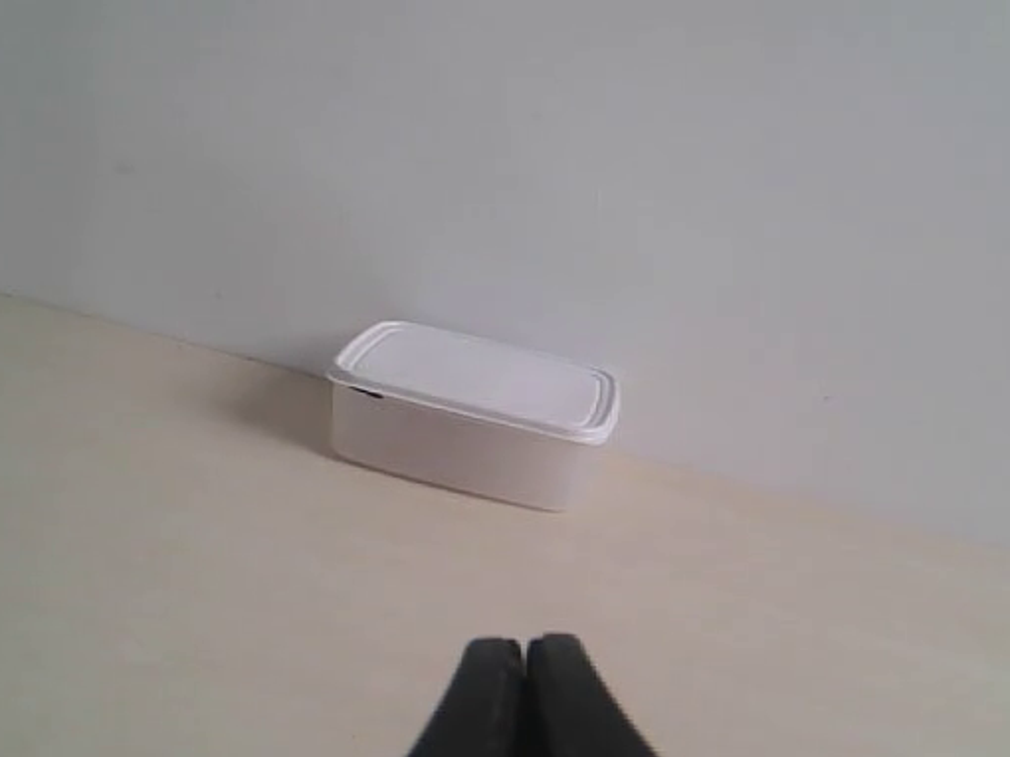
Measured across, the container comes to 17.5cm.
